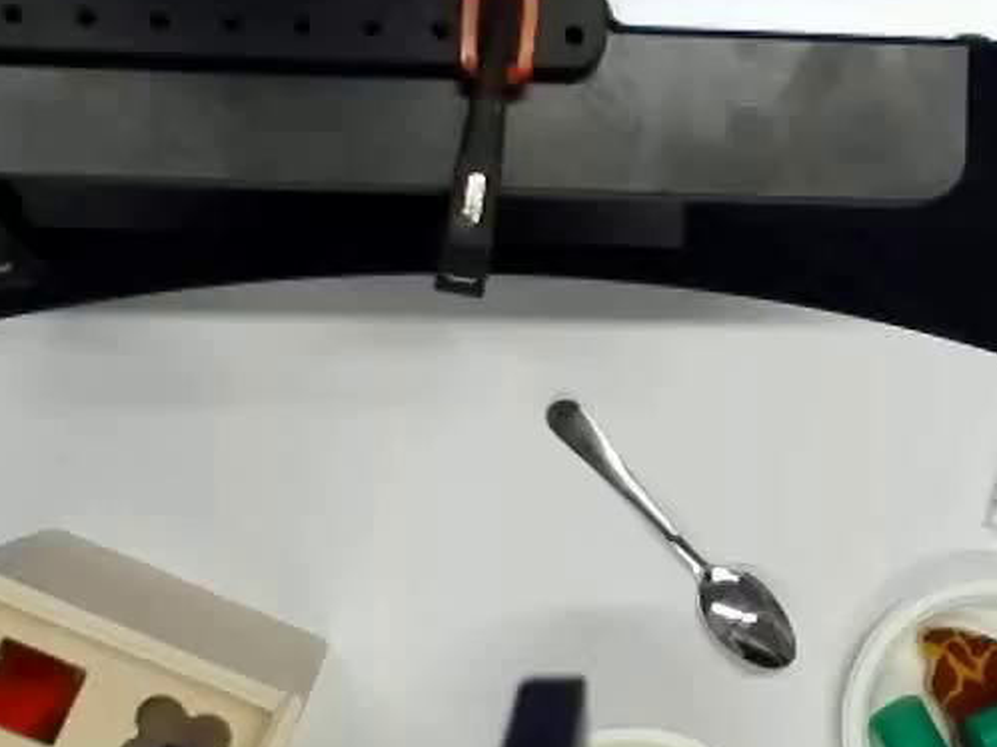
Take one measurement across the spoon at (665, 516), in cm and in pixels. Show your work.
Physical size ≈ 17.5 cm
Endpoints: (578, 404), (782, 667)
Size in the image = √((782 - 578)² + (667 - 404)²) = 333 px
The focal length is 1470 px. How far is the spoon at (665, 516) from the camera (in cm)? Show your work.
Depth = focal length × physical size / size in the image = 1470 × 17.5 / 333 = 77.3 cm
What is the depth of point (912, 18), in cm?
59.2
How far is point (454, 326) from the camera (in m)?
0.724
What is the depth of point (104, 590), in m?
0.622
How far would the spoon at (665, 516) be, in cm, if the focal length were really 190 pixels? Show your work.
Depth = focal length × physical size / size in the image = 190 × 17.5 / 333 = 10.0 cm
